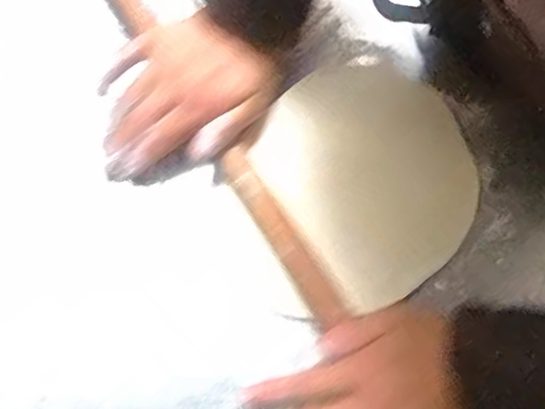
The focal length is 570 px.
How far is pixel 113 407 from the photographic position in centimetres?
41.4

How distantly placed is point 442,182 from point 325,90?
0.121m

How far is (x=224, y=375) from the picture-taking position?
0.423 meters

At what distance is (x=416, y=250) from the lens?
44.2cm

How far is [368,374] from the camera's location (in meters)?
0.389

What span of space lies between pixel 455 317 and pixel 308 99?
204 mm

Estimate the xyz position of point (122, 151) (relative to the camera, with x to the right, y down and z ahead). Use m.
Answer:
(-0.115, -0.040, 0.436)

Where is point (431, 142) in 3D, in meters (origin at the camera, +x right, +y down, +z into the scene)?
(0.133, -0.052, 0.476)

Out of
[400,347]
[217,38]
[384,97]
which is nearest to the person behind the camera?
[400,347]

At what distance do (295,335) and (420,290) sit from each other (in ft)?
0.349

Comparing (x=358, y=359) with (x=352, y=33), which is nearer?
(x=358, y=359)

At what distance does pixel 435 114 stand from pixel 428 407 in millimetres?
236

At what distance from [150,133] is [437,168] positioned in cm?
23.1

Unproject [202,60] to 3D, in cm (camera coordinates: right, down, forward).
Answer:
(-5.2, -10.7, 42.3)

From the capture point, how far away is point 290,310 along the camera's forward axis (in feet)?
1.416

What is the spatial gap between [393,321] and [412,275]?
5.2 cm

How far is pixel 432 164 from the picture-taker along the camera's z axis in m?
0.470

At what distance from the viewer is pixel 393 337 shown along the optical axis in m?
0.390

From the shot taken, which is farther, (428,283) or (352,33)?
(352,33)

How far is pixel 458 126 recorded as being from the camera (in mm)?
480

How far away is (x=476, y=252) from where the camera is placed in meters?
0.459

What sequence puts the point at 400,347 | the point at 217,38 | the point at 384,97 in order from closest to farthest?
the point at 400,347, the point at 217,38, the point at 384,97

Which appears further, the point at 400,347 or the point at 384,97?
the point at 384,97
